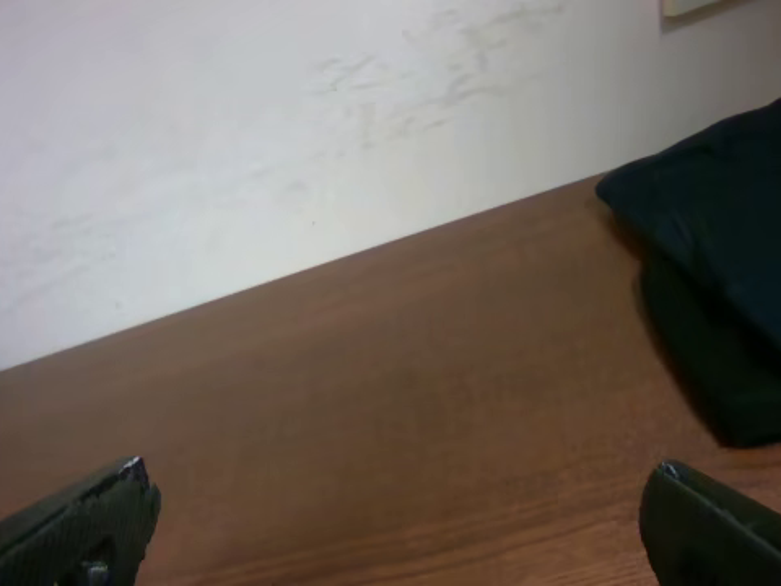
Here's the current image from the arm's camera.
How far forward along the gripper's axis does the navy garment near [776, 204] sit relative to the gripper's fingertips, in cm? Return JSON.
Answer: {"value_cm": 31.1}
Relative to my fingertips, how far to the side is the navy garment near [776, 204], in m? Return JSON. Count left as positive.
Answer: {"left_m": -0.280}
